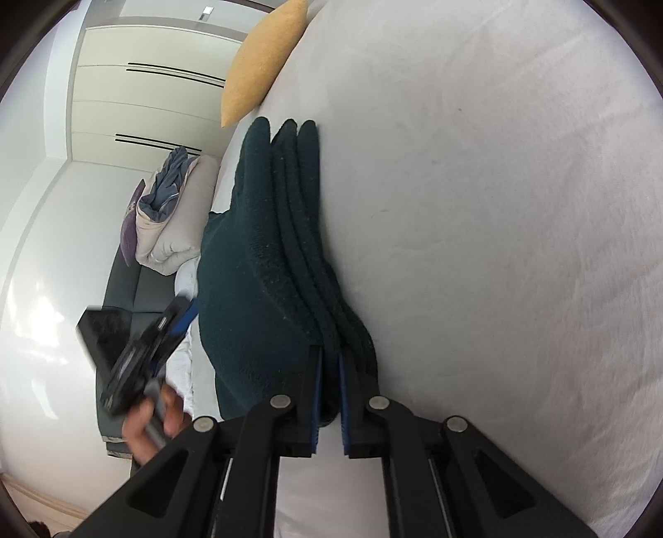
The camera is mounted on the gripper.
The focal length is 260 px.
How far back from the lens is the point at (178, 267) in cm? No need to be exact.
It's about 144 cm away.
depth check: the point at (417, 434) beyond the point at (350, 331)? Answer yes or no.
No.
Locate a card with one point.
I don't see any card in this image.
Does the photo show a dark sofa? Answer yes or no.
Yes.
